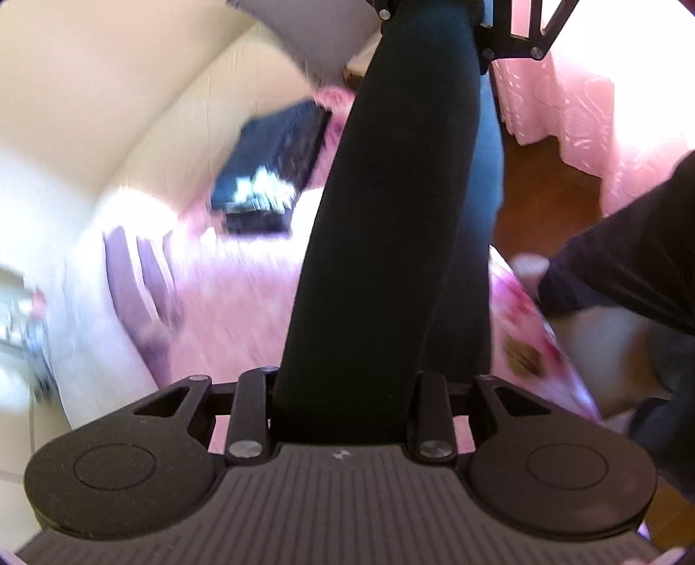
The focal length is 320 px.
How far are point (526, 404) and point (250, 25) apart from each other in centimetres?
119.1

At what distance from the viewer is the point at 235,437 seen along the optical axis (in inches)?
2.57

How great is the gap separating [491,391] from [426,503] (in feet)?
0.15

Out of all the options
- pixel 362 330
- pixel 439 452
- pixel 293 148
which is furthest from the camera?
pixel 293 148

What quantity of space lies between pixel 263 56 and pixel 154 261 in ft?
2.30

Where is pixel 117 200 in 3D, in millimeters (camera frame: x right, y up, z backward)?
(-835, 311, -938)

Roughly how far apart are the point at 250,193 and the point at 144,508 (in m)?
0.68

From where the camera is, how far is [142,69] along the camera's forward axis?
0.72 meters

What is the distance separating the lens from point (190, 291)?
0.92 metres

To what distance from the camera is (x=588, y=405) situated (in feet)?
1.09

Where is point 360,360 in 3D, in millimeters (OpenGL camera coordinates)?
(3, -19, -83)

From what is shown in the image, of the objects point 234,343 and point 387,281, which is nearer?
point 387,281

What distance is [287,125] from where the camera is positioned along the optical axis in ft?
2.19

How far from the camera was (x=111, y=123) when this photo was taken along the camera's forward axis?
79.1 cm

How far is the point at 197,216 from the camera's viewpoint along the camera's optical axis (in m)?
1.04

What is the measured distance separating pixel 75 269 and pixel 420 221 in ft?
3.81

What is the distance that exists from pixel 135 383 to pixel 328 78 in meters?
1.03

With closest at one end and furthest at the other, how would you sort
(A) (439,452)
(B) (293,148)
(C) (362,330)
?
(A) (439,452), (C) (362,330), (B) (293,148)

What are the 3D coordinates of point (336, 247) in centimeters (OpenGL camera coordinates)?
(-0.3, 1.1, -8.9)

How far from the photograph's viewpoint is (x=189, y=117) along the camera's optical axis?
833 mm

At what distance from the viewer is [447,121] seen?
8.8 centimetres

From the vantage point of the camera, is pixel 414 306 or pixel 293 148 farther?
pixel 293 148

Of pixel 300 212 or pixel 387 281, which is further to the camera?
pixel 300 212
